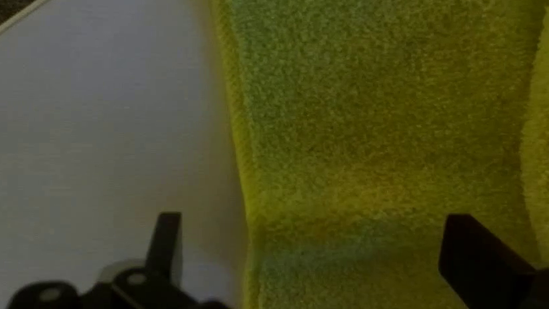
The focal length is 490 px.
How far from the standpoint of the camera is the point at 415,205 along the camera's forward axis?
19.4cm

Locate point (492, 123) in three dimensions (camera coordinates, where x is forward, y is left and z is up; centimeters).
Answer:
(19.4, -8.2, 1.1)

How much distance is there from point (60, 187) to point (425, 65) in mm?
144

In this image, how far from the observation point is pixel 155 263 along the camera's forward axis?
12.2 cm

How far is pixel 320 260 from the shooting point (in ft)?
0.632

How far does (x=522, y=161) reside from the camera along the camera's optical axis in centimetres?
18.9

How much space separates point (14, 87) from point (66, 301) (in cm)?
10.5

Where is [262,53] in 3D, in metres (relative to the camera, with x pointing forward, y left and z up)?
(0.178, 0.005, 0.037)

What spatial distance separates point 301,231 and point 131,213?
66mm

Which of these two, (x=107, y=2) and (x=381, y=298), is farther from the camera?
(x=381, y=298)

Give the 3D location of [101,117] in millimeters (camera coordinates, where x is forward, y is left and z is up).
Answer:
(176, 65, 14)

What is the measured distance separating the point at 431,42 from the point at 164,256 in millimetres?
125

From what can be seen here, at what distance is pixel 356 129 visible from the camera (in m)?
0.187

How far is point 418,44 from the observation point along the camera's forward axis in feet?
0.609

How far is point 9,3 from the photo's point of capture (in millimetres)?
830

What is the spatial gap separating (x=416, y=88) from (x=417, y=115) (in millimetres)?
10

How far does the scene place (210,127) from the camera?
0.595 feet

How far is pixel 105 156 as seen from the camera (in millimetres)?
179

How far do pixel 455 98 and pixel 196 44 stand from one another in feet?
0.323
